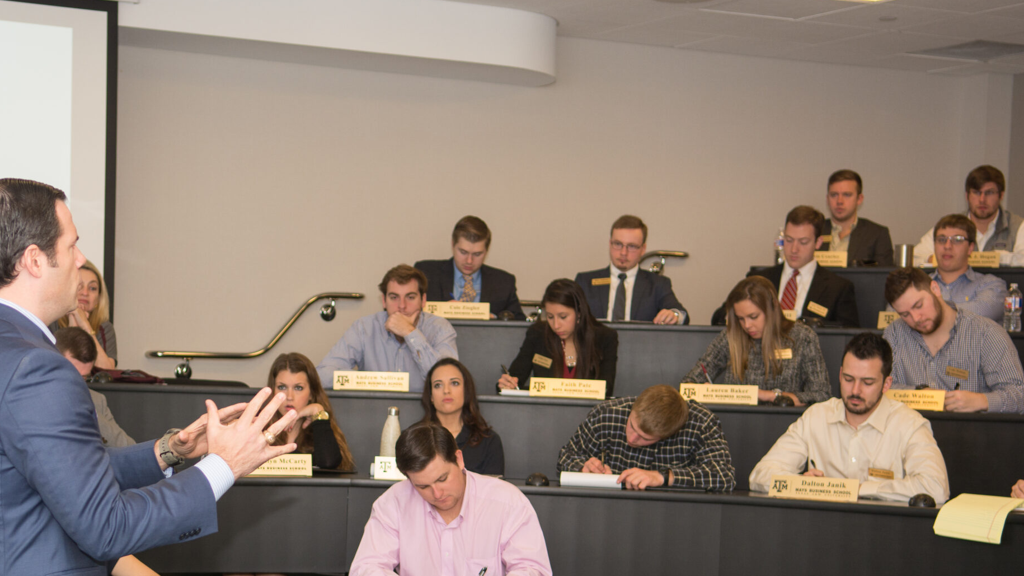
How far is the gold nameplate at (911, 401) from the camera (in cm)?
455.5
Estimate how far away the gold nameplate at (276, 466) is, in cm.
430.5
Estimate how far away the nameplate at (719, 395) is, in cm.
486.3
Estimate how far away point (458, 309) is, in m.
5.805
